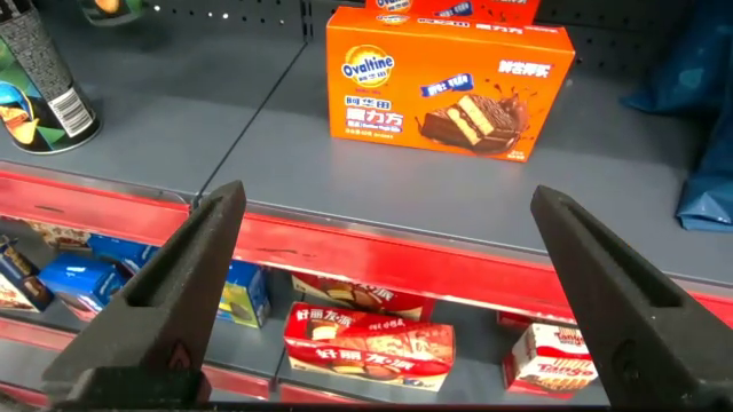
Of the orange box @ [446, 79] and point [586, 39], the camera is farther from point [586, 39].
Depth comparison of point [490, 322] and point [512, 169]: the farther is point [490, 322].
The distance of point [306, 44] from the orange box @ [446, 79] is about 233 mm.
The distance from the camera to point [306, 44] minus the distance to point [291, 98] comes out to 79 mm.
Point [641, 73] is farther from the camera than point [687, 164] by 92 mm.
